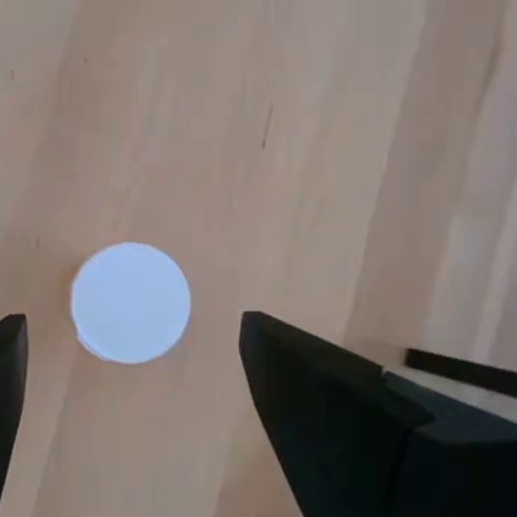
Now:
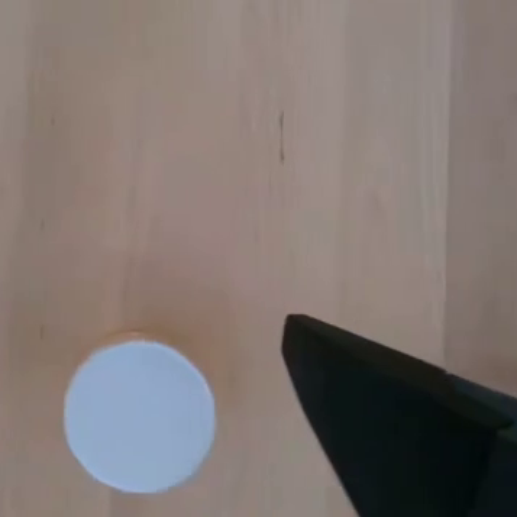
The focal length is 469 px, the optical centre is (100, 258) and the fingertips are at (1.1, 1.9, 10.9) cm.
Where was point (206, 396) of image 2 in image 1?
[185, 296]
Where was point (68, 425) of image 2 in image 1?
[73, 299]
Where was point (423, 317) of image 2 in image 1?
[334, 303]
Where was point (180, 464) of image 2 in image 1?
[156, 343]
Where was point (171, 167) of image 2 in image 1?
[174, 131]
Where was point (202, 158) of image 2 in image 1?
[200, 129]
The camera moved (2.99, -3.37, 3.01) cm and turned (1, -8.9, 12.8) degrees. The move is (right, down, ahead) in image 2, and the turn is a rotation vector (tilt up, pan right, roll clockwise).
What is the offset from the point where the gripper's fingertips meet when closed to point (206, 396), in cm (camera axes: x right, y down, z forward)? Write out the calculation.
Match in image 1: (185, 296)
Lens distortion: small
Without the rotation = (185, 296) rotated by (-1, 8.9, -12.8) degrees = (270, 277)
Shift in y = 277 − 396 = -119 px
Pixels from centre = 277 − 258 = 19 px
Depth = (focal length × move down − pixels from centre × move ahead) ÷ shift = (469 × (-3.37) − 19 × 3.01) ÷ (-119) = (-1580.53 − 57.19) ÷ (-119) = -1637.72 ÷ (-119) = 13.8 cm
Right of the camera = (x − centre x) × depth ÷ focal length = (206 − 100) × 13.8 ÷ 469 = 3.1 cm
Down from the camera = (y − centre y) × depth ÷ focal length = (396 − 258) × 13.8 ÷ 469 = 4.1 cm
From the fingertips = (right, down, depth) − fingertips = (3.1, 4.1, 13.8) − (1.1, 1.9, 10.9) = (2.0, 2.2, 2.9) cm
Is that point where the fingertips would close? no
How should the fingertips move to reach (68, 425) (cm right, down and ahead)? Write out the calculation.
Match in image 1: (73, 299)
Lens distortion: small
Without the rotation = (73, 299) rotated by (-1, 8.9, -12.8) degrees = (156, 304)
Shift in y = 304 − 425 = -121 px
Pixels from centre = 304 − 258 = 46 px
Depth = (focal length × move down − pixels from centre × move ahead) ÷ shift = (469 × (-3.37) − 46 × 3.01) ÷ (-121) = (-1580.53 − 138.46) ÷ (-121) = -1718.99 ÷ (-121) = 14.2 cm
Right of the camera = (x − centre x) × depth ÷ focal length = (68 − 100) × 14.2 ÷ 469 = -1.0 cm
Down from the camera = (y − centre y) × depth ÷ focal length = (425 − 258) × 14.2 ÷ 469 = 5.1 cm
From the fingertips = (right, down, depth) − fingertips = (-1.0, 5.1, 14.2) − (1.1, 1.9, 10.9) = (-2.1, 3.2, 3.3) cm
Is that point where the fingertips would close? no
